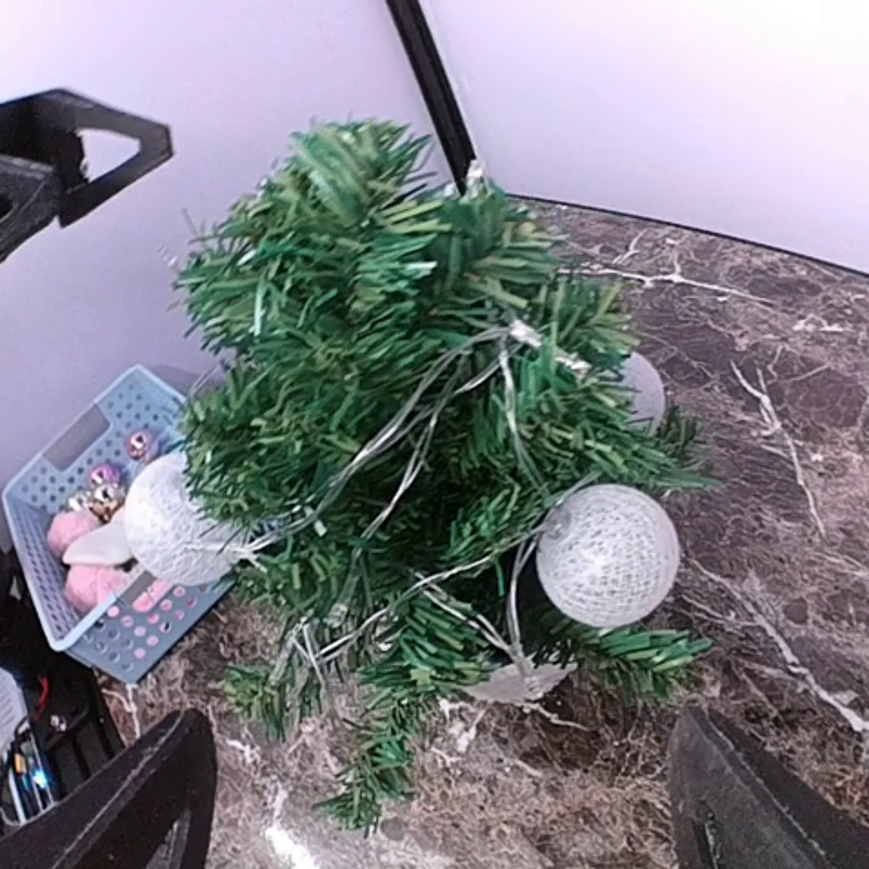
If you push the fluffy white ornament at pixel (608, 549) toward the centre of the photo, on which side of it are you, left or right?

Right.

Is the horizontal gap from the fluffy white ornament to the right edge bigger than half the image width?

No.

